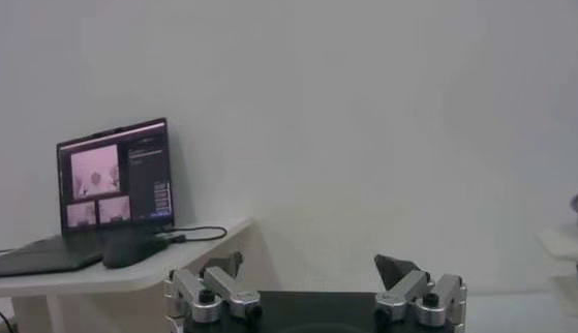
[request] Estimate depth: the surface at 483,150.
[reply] 622 mm
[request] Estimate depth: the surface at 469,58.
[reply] 622 mm
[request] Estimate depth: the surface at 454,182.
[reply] 641 mm
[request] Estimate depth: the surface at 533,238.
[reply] 602 mm
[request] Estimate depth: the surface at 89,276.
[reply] 512 mm
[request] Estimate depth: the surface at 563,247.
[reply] 324 mm
